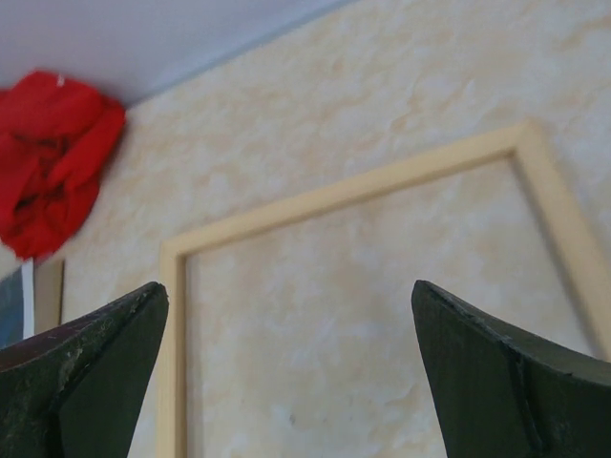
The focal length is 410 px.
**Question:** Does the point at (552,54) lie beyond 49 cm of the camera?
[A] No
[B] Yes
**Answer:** A

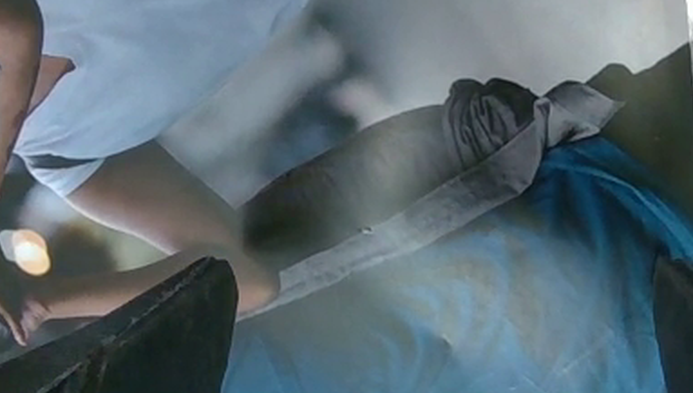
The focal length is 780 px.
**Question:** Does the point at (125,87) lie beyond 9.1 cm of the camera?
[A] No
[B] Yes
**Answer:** B

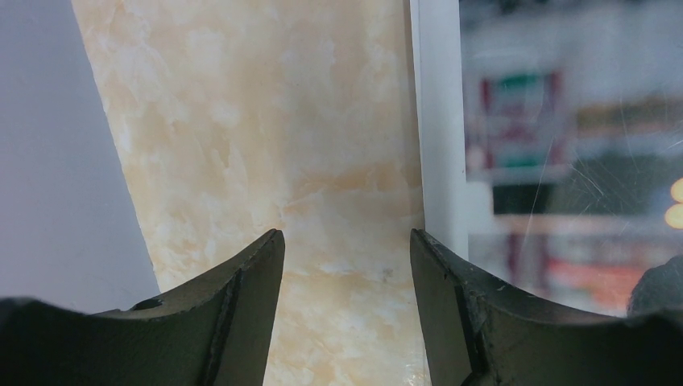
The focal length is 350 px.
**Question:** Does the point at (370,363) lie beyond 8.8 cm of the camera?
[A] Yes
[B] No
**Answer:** A

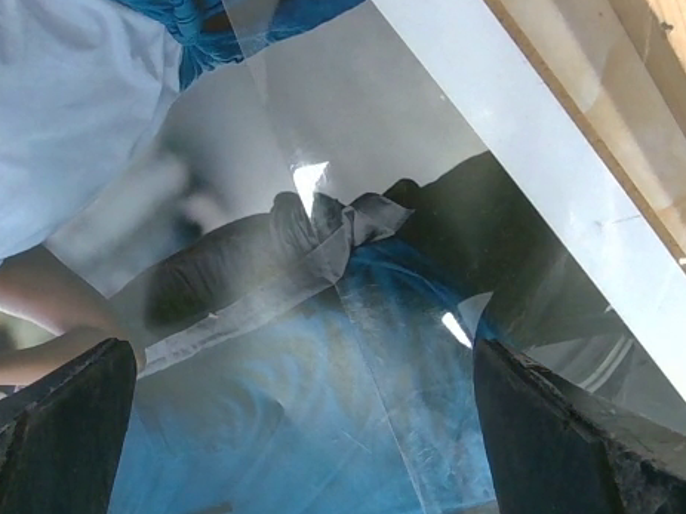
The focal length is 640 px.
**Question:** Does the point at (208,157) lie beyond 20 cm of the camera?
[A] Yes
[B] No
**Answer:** B

